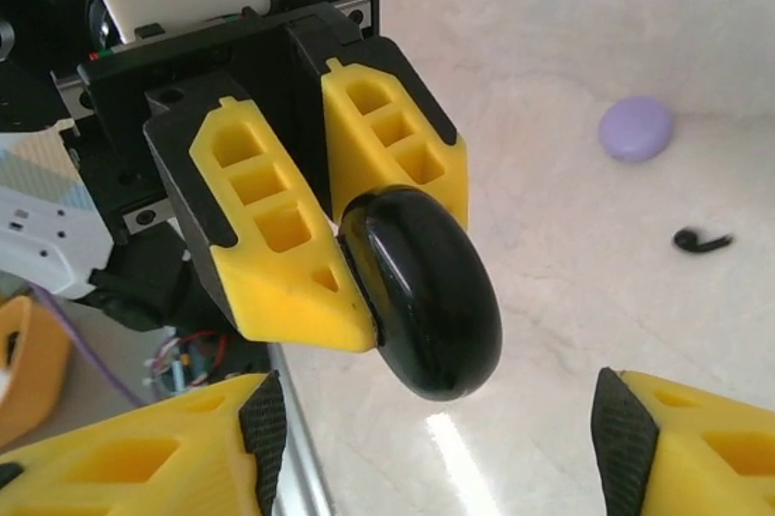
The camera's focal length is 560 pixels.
the pale lilac round disc at 636,127 est. width: 5 cm
distance from the pale lilac round disc at 636,127 to the earbud at 701,240: 9 cm
